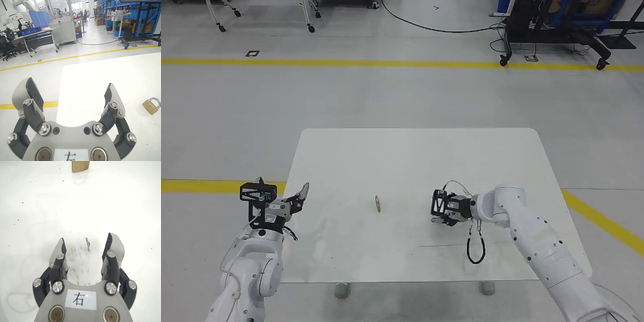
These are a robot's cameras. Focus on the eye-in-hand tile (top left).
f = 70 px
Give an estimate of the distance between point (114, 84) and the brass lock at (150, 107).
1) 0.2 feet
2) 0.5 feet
2) 0.5 feet
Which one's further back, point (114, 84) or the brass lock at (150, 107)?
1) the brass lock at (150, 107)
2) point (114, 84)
2) point (114, 84)
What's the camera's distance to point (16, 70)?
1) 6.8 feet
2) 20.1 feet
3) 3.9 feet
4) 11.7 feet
1) 6.8 feet
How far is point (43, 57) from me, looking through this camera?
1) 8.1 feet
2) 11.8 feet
1) 8.1 feet
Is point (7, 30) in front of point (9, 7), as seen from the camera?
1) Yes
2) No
1) Yes
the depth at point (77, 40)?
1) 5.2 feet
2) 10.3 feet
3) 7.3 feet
2) 10.3 feet
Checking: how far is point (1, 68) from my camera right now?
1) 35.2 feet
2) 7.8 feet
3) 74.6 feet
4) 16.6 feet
2) 7.8 feet
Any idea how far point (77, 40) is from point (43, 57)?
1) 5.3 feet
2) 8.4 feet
1) 5.3 feet
